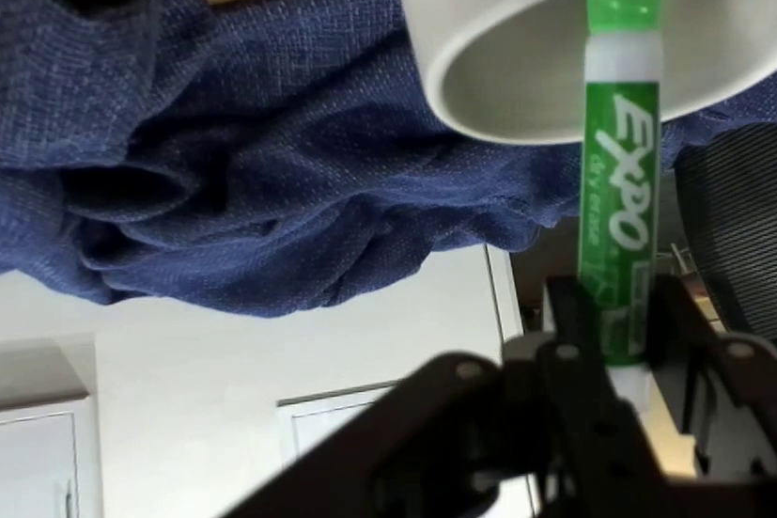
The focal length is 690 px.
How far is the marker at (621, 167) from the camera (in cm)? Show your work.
True span: about 1.7 cm
Edge pixels: (581, 166), (658, 168)
Span in pixels = sqrt((658 - 581)^2 + (168 - 166)^2) = 77 px
Distance from the camera = focal length * true span / span in pixels = 690 * 1.7 / 77 = 15.2 cm
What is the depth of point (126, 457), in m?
2.42
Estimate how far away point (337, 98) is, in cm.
32.3
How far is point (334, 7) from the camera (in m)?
0.29
